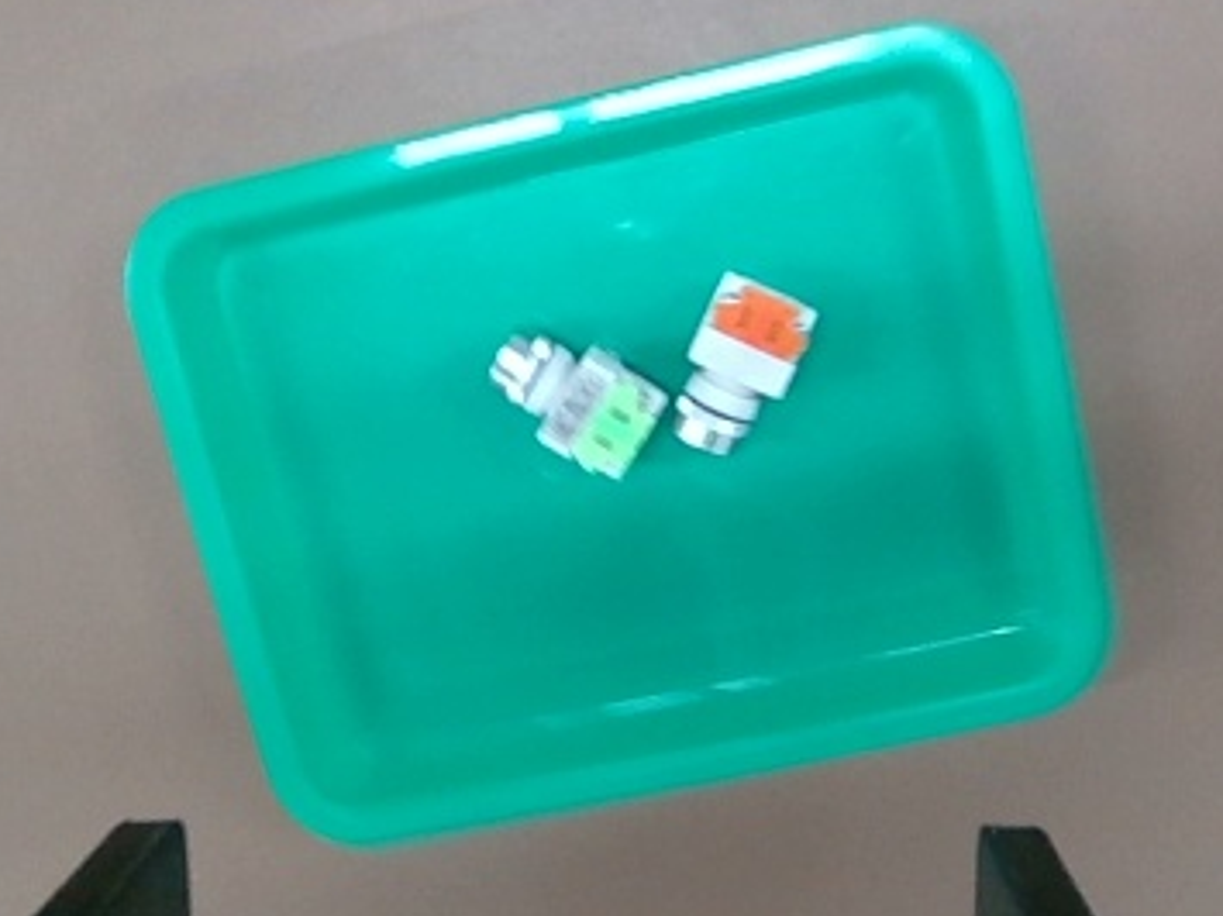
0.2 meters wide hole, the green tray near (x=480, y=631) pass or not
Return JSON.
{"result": false}
